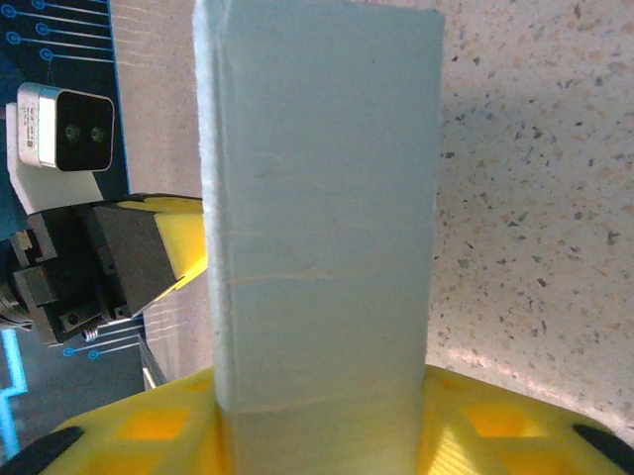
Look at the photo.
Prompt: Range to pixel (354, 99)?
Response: About 6.5 centimeters.

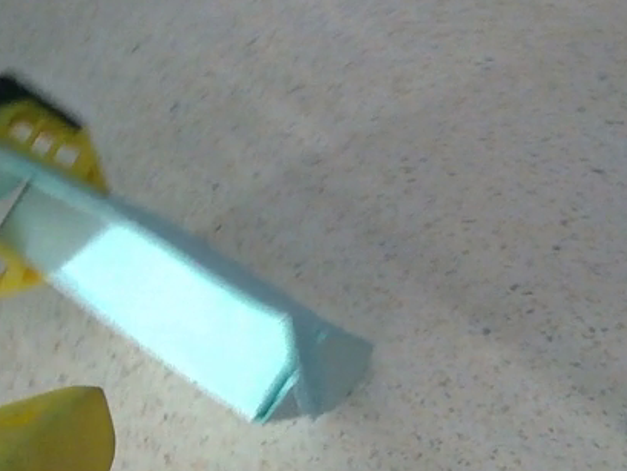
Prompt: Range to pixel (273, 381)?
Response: About 22.7 centimeters.

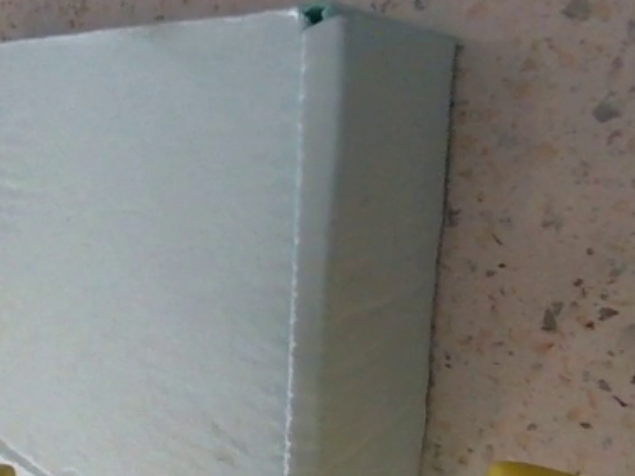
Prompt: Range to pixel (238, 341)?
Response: About 10.9 centimeters.

